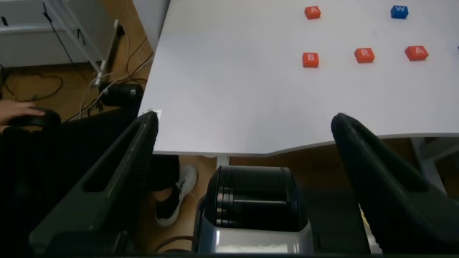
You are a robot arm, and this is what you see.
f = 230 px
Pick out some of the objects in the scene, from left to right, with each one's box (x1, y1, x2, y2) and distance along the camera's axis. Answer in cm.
- white cabinet: [0, 0, 118, 72], 128.3 cm
- white sneaker: [156, 165, 197, 227], 107.9 cm
- red letter block: [303, 53, 319, 67], 49.2 cm
- red letter block: [305, 6, 321, 19], 56.7 cm
- red letter block: [354, 48, 375, 63], 49.0 cm
- blue letter block: [391, 5, 409, 19], 55.3 cm
- red letter block: [405, 46, 428, 61], 48.7 cm

